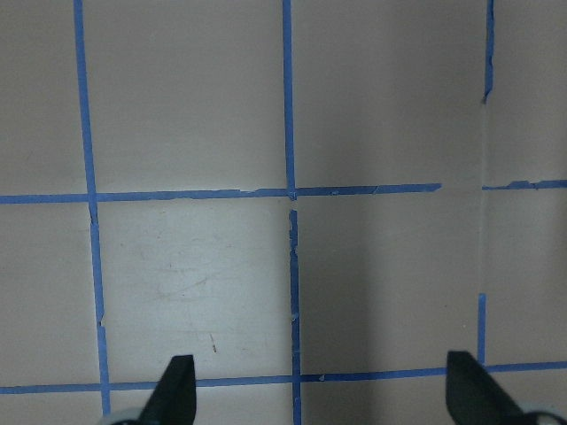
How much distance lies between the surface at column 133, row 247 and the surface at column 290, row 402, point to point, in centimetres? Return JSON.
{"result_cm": 27.9}
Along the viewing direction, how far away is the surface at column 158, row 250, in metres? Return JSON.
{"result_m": 0.501}
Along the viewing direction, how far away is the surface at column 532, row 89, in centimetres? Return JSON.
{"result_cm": 50.1}
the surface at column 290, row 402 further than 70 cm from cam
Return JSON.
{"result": false}
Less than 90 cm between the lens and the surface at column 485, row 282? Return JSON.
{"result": true}
